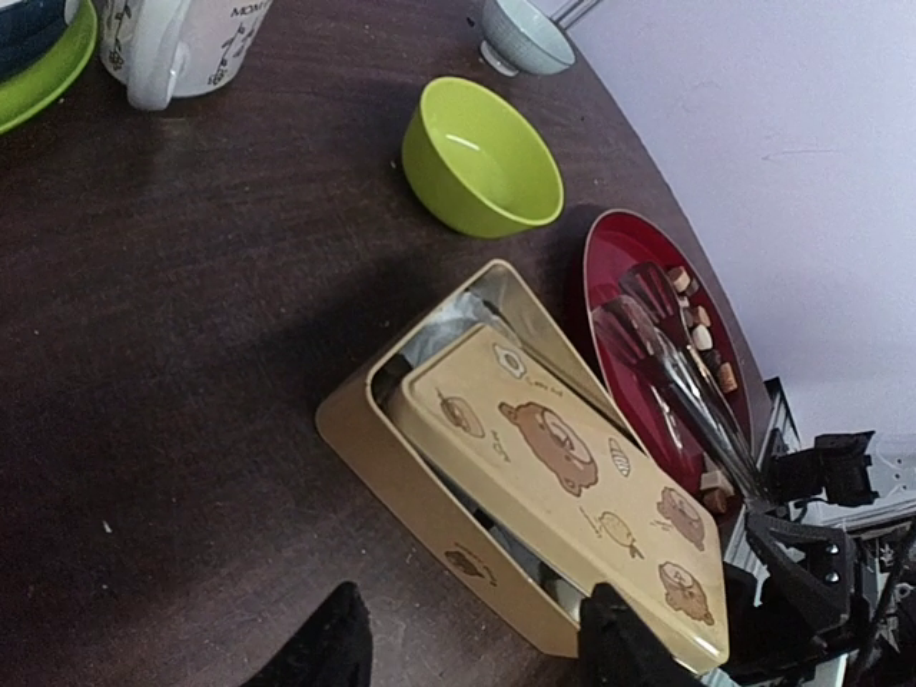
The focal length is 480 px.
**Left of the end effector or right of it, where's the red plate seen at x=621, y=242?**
Right

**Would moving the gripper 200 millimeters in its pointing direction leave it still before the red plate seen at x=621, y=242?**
Yes

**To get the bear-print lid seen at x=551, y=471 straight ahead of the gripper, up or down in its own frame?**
Down

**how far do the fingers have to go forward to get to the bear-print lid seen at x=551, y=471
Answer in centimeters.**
9.1 centimeters

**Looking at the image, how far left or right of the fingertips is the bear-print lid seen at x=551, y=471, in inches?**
1.2 inches right

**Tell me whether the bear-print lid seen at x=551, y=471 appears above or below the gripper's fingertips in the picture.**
Above

